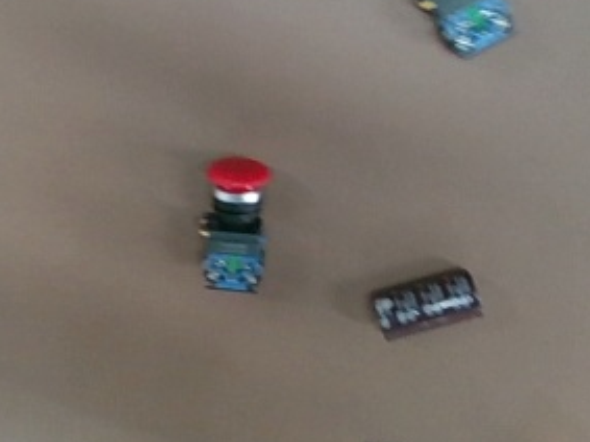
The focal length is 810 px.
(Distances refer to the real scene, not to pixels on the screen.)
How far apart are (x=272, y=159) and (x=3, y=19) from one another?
187 mm

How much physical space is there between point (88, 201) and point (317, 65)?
0.557 ft

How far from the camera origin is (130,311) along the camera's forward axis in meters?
0.540

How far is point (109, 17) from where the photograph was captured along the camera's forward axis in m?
0.472

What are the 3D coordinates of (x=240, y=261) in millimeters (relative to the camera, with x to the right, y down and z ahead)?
(-35, 24, 499)

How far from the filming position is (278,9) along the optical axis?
474 mm

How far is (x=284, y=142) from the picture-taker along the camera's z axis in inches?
19.76

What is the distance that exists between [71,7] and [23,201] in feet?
0.431

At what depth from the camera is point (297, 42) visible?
48.1 centimetres

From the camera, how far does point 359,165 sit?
50.8 centimetres

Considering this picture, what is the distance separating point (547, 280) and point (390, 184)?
118 mm

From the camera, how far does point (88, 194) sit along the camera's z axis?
511 millimetres

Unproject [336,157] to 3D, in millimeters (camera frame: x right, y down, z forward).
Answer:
(24, -40, 506)

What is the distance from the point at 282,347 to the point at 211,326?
4.9cm

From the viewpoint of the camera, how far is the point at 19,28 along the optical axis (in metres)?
0.473

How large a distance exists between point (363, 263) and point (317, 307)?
4.2 centimetres

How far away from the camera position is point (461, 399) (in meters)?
0.566

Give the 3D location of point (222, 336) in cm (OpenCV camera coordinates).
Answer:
(-5.0, 7.7, 54.7)
